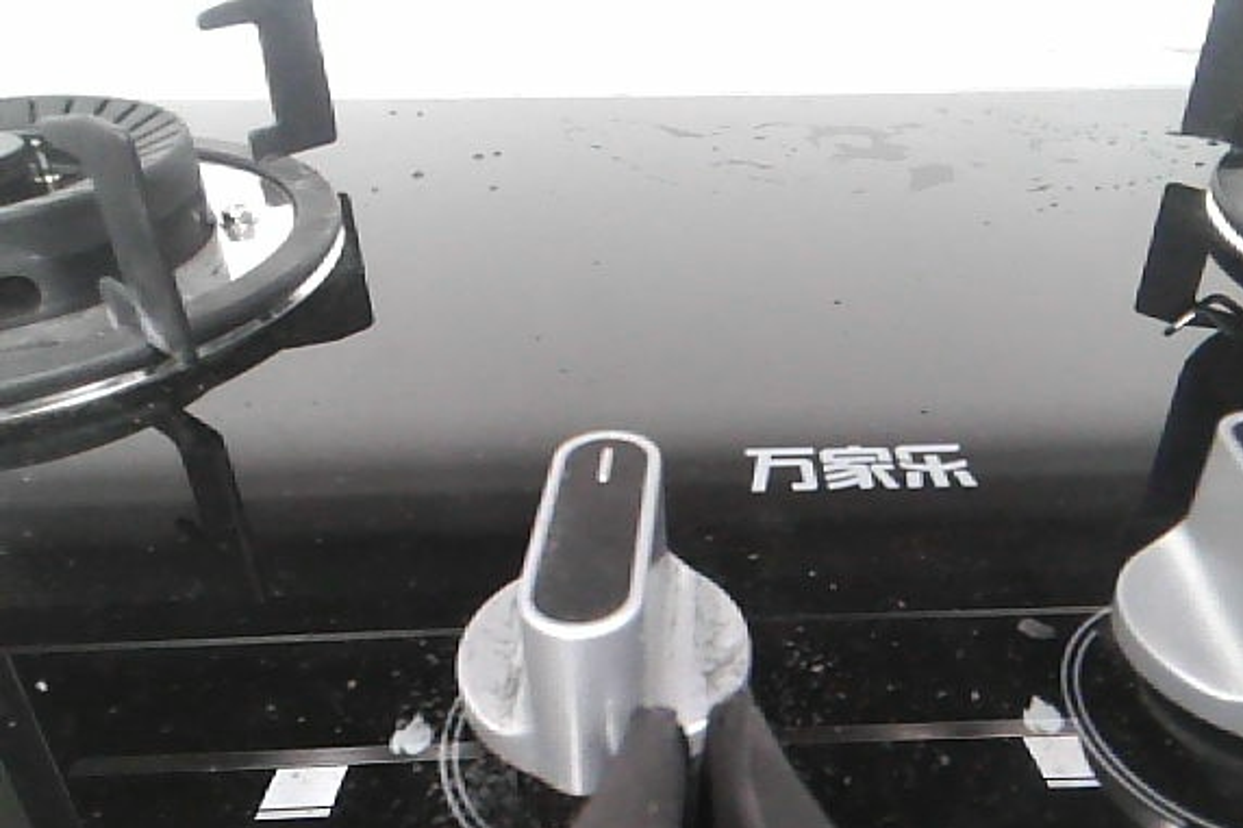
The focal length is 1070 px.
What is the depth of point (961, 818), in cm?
15.5
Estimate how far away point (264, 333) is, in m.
0.27
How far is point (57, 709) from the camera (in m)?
0.17
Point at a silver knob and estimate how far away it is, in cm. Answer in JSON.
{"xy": [611, 629], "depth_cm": 12.8}
